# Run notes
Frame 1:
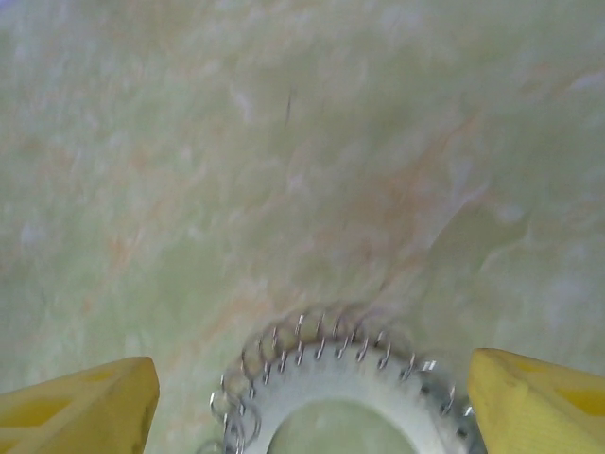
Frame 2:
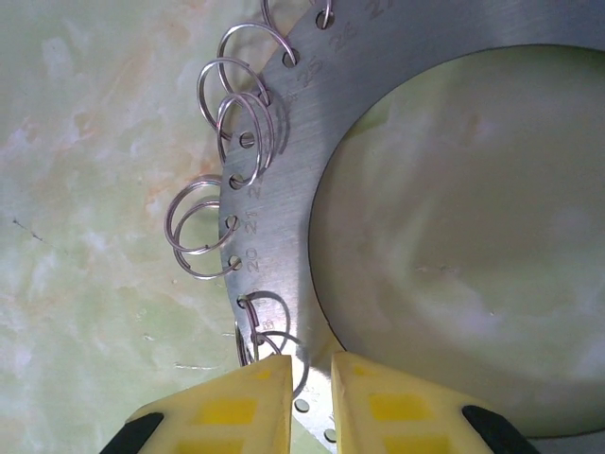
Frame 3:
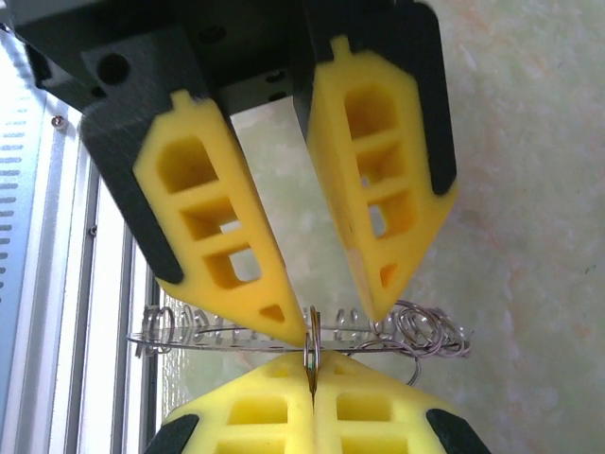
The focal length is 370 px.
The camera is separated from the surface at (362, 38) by 2.9in.
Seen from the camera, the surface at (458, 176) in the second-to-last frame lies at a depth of 3.3in.
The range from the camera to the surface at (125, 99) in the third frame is 2.8in.
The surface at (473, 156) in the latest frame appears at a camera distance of 12.2in.
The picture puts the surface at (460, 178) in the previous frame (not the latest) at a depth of 3.3in.
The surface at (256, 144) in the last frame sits 11.9in from the camera.
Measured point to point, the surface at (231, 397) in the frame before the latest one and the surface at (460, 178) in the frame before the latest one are 2.7in apart.
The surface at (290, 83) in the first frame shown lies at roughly 9.8in from the camera.
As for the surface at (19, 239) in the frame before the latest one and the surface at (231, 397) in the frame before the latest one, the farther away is the surface at (19, 239) in the frame before the latest one.
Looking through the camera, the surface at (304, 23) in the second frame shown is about 3.4in away.
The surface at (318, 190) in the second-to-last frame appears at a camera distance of 3.9in.
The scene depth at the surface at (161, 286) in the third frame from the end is 10.0in.
